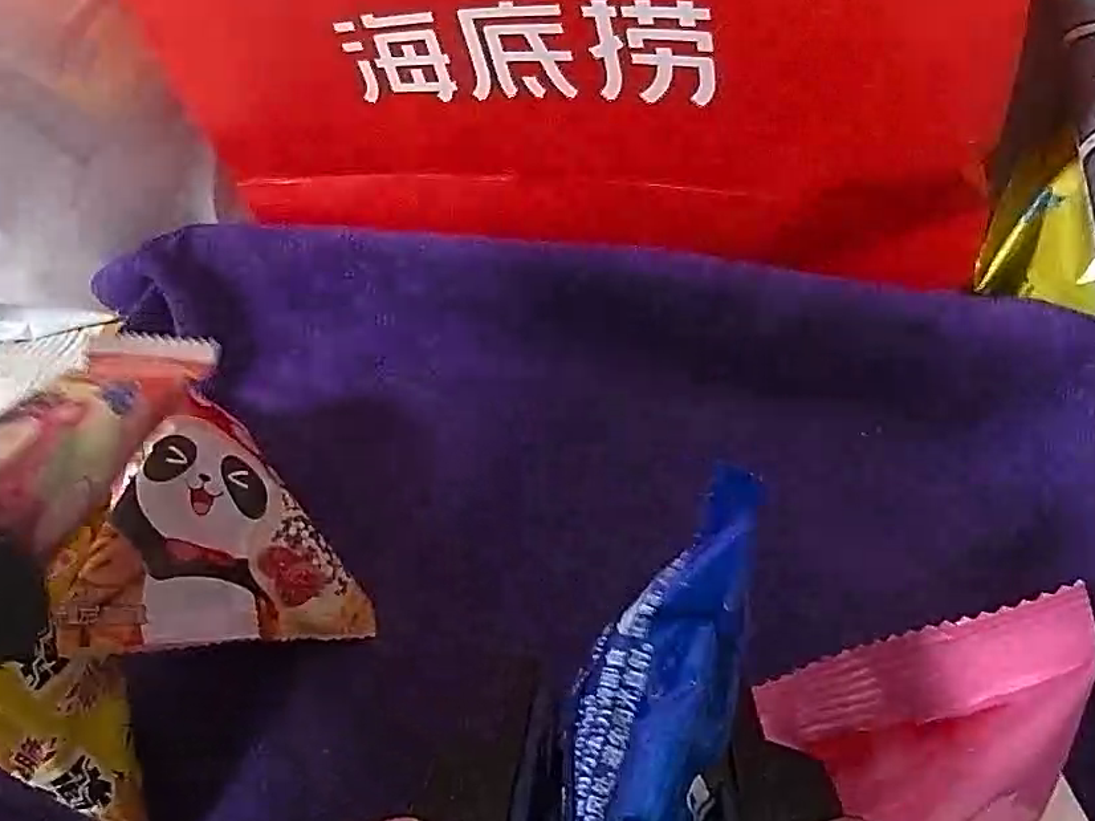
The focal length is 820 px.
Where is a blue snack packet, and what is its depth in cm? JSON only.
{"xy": [648, 711], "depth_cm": 9.0}
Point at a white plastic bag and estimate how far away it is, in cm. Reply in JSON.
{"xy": [15, 77], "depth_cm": 17.9}
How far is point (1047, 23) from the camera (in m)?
0.189
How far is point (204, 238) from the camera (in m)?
0.232
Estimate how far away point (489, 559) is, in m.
0.197
